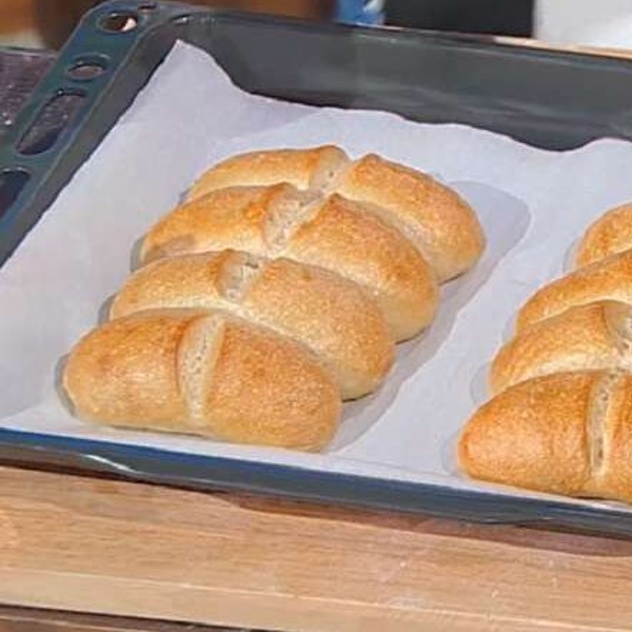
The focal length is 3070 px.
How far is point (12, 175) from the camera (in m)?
1.750
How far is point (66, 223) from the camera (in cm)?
172.9
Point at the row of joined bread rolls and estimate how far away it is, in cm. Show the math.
Location: (275, 298)
Endpoints: (77, 409), (455, 195)
Size in the image = √((455 − 77)² + (409 − 195)²) = 434 px
True size ≈ 23.7 cm
Depth = focal length × true size / size in the image = 3070 × 23.7 / 434 = 167.6 cm
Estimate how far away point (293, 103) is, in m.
1.883
